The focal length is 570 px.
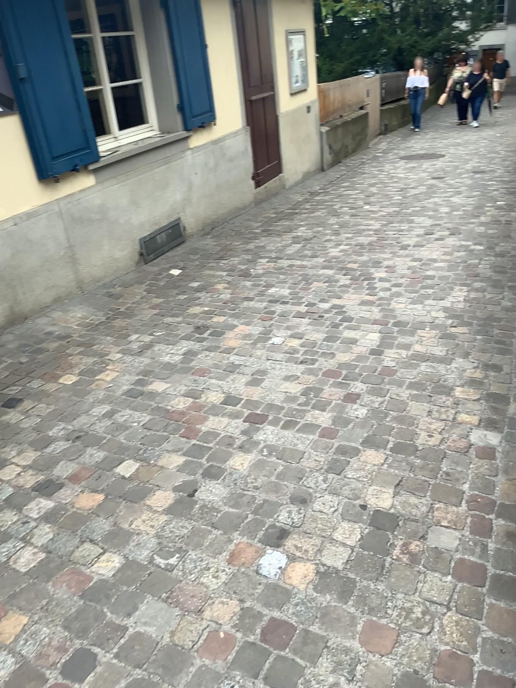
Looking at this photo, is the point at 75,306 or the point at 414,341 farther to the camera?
the point at 75,306

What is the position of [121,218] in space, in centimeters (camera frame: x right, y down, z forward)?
(-109, -95, 459)

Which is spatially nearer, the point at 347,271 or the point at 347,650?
the point at 347,650

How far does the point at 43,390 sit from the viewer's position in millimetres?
2938

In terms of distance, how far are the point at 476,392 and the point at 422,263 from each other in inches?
78.0

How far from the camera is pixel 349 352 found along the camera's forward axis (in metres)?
3.05

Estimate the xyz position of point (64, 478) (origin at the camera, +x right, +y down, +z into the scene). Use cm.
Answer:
(-76, 56, 225)

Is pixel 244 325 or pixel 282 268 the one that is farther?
pixel 282 268

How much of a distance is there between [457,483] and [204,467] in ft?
3.08

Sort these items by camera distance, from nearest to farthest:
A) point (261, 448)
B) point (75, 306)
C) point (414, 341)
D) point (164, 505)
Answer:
point (164, 505) → point (261, 448) → point (414, 341) → point (75, 306)

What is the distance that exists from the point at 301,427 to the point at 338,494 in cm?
46

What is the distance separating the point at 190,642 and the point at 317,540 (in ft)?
1.66

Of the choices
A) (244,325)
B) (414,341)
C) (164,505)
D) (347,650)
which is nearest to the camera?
(347,650)

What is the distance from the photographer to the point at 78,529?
6.49 feet

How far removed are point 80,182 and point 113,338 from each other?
1.41m

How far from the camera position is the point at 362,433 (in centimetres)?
236

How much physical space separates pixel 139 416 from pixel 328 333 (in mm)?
1224

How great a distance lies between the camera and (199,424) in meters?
2.53

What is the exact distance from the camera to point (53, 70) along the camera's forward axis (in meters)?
3.63

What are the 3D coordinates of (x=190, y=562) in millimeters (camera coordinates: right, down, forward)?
(-208, 709, 1802)

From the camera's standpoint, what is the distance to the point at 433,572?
1.68 meters

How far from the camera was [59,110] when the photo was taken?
3.70m

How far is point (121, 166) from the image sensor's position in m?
4.52
